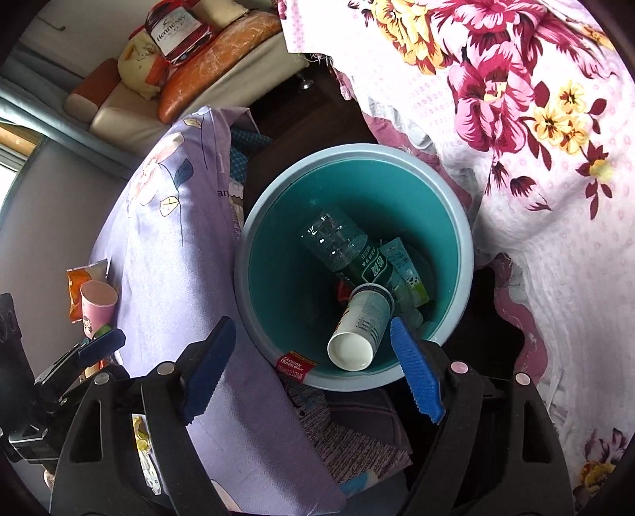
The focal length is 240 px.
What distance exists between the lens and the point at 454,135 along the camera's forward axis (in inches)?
7.52

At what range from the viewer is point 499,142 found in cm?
12.3

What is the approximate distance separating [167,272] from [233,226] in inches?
4.25

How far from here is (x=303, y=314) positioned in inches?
12.59

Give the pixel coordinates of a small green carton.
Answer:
(404, 266)

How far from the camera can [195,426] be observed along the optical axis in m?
0.17

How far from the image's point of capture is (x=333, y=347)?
21.0cm

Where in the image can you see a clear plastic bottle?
(341, 242)

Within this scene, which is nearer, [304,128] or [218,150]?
[218,150]

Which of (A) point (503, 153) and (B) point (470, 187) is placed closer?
(A) point (503, 153)

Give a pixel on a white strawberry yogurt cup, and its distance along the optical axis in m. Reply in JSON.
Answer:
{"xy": [361, 325], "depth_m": 0.210}

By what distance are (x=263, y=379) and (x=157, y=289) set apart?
16.6cm

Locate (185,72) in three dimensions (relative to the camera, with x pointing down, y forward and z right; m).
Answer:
(-0.809, 0.733, -0.565)

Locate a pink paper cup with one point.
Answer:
[97, 301]

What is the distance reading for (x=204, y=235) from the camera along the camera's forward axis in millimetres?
241

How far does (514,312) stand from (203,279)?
1.412 feet

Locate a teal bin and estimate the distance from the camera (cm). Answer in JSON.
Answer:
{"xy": [453, 206], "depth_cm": 17.4}

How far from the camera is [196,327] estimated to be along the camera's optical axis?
195 millimetres

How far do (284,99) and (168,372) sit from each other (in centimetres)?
123.9

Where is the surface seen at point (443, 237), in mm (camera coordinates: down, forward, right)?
(-19, 228, 134)

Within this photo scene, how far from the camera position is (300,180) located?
267mm

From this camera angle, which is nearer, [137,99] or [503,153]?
[503,153]
